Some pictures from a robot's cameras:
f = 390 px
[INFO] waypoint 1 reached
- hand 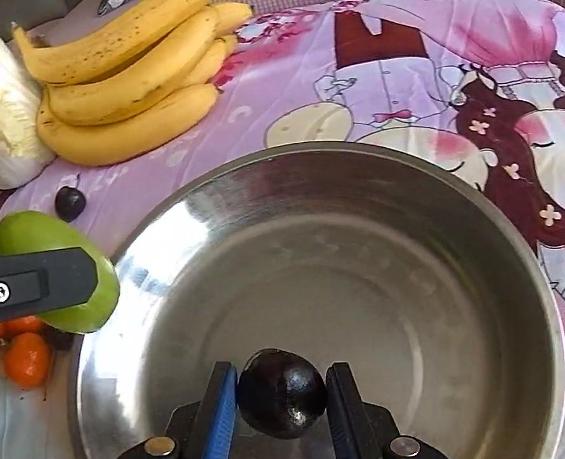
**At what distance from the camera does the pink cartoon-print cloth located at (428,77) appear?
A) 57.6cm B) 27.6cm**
B)

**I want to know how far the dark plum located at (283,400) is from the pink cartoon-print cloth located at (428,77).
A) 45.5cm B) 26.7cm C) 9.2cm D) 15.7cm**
B)

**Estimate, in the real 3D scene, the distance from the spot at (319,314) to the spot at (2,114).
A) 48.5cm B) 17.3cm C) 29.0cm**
C)

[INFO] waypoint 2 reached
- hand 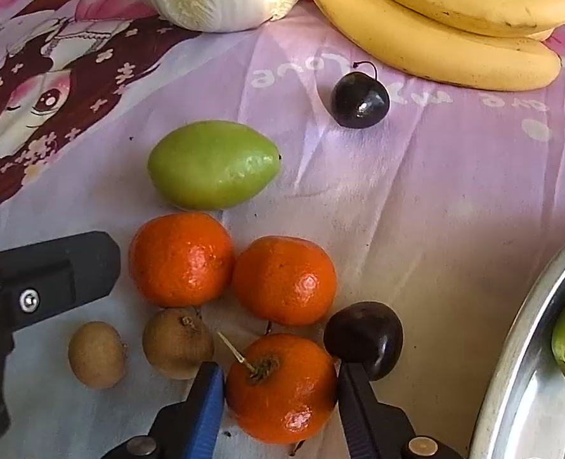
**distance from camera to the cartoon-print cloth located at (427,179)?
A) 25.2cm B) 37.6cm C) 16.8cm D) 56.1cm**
C)

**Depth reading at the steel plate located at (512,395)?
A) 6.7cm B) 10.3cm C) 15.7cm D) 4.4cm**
B)

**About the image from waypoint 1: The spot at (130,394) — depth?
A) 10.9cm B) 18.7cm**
B)

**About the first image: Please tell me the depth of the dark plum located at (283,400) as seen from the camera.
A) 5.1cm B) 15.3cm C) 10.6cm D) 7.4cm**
C)

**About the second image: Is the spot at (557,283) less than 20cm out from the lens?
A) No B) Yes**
B)

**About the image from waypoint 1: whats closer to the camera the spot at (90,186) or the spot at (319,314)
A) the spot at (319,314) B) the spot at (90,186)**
A)

